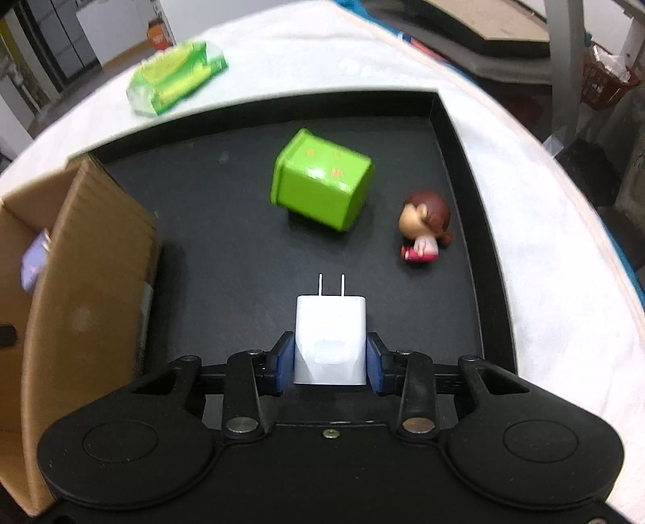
The range from the camera to the spot at [127, 112] is 335 millimetres.
The range from the camera to the spot at [409, 315] is 175 millimetres.
The range from the camera to the spot at [117, 101] is 362 millimetres.
The range from the camera to the spot at [410, 72] is 287 millimetres.
The range from the camera to the spot at [277, 40] is 368 millimetres.
The range from the camera to the spot at [483, 47] is 324 millimetres.
